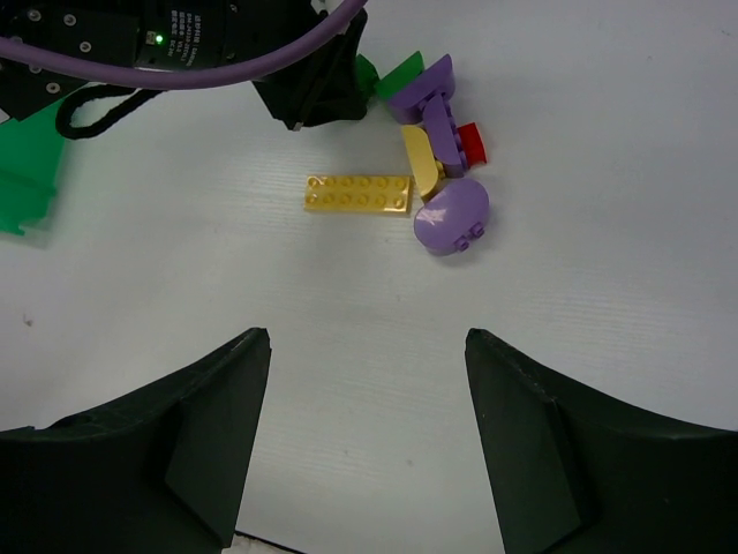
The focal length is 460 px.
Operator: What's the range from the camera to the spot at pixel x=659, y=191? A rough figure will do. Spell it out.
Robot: Thirty-three centimetres
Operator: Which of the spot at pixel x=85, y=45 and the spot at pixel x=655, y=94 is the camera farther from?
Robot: The spot at pixel x=655, y=94
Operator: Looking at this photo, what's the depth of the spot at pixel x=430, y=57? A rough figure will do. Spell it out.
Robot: Forty centimetres
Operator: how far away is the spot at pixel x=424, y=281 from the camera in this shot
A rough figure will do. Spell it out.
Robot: Thirty-seven centimetres
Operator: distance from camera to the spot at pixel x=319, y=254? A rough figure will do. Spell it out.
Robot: Forty-one centimetres
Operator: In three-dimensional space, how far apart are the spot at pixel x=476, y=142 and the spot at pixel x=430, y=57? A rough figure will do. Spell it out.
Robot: Ten centimetres
